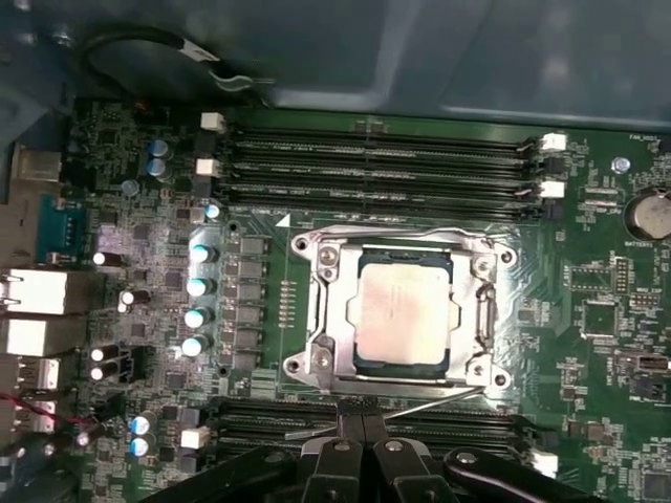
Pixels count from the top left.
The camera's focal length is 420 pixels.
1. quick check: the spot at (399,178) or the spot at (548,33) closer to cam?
spot at (548,33)
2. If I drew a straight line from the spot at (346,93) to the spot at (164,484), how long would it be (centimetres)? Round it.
19
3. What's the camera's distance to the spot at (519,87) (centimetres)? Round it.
16
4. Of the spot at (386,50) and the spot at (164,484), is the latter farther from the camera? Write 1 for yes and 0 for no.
1
